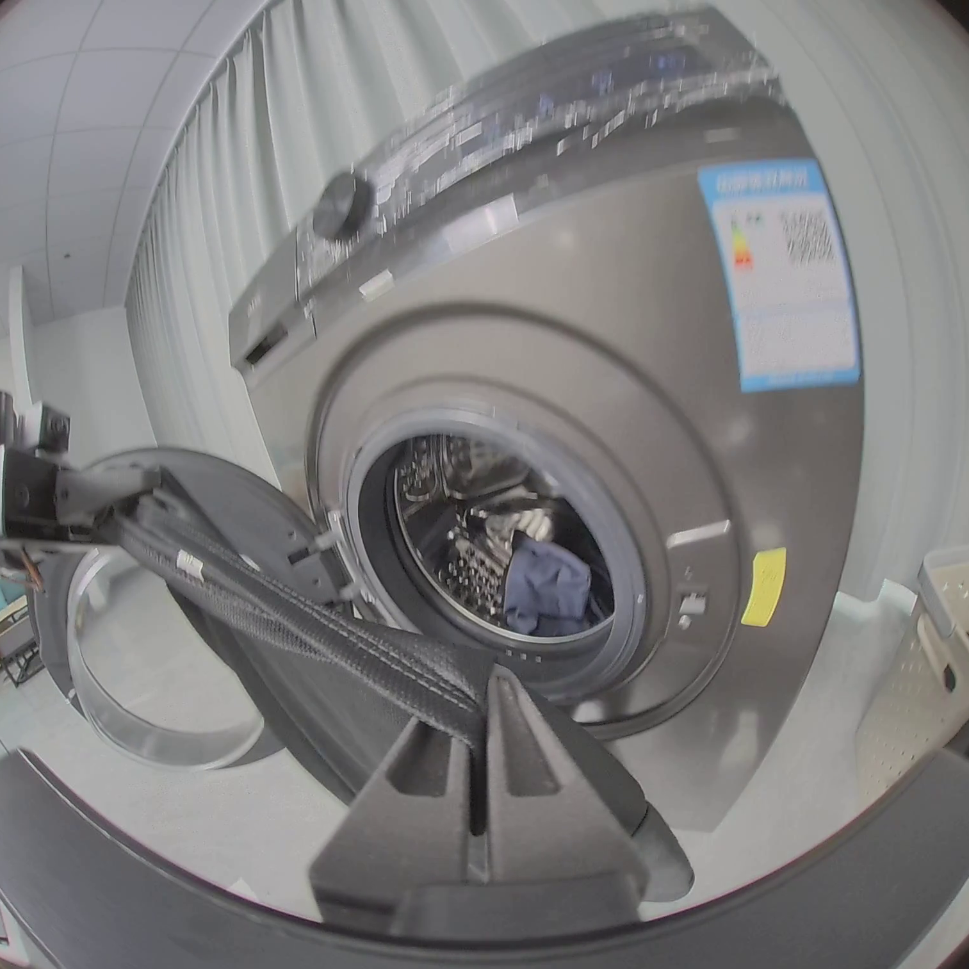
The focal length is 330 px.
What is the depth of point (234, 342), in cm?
35.7
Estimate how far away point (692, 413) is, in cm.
15.5
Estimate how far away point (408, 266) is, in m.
0.200
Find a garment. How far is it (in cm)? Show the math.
Location: (548, 579)
Edge pixels: (505, 584), (589, 590)
Span in the image = sqrt((589 - 505)^2 + (590 - 584)^2) = 84 px
True span: about 11.2 cm
Depth = focal length * true span / span in the image = 330 * 11.2 / 84 = 44.0 cm
